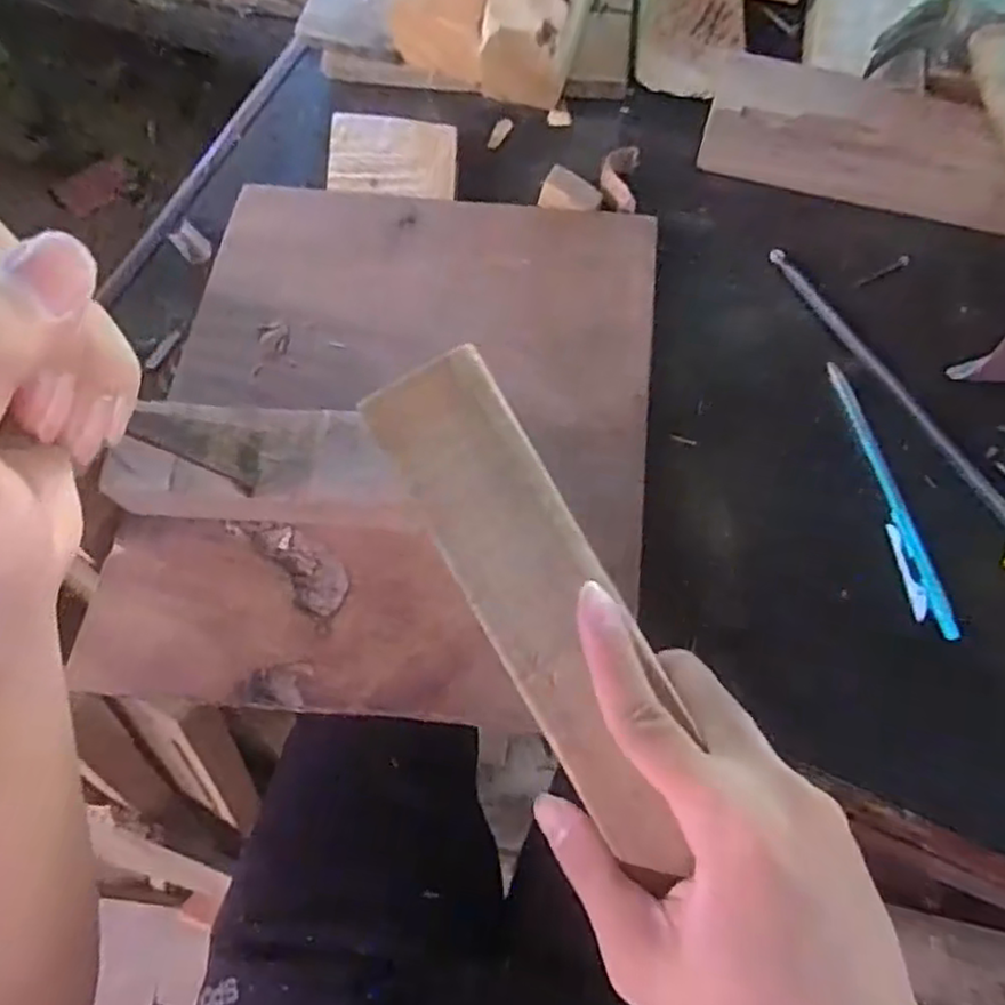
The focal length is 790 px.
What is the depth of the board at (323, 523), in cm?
36.5
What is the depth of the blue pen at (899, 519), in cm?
37.1
